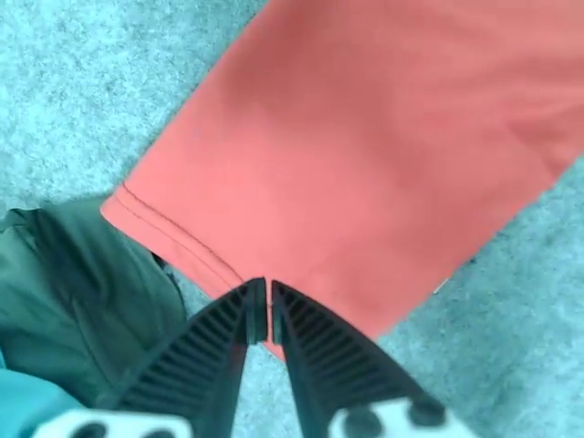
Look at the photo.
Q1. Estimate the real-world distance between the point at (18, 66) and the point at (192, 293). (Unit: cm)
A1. approximately 14.4 centimeters

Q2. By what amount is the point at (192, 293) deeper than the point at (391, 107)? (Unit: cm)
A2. approximately 3.5 centimeters

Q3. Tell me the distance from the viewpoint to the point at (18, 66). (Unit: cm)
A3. approximately 20.4 centimeters

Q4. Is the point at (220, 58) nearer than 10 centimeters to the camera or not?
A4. no

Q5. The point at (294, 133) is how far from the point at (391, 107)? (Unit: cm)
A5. approximately 4.7 centimeters

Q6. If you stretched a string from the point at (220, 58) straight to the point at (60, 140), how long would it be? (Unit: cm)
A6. approximately 9.3 centimeters

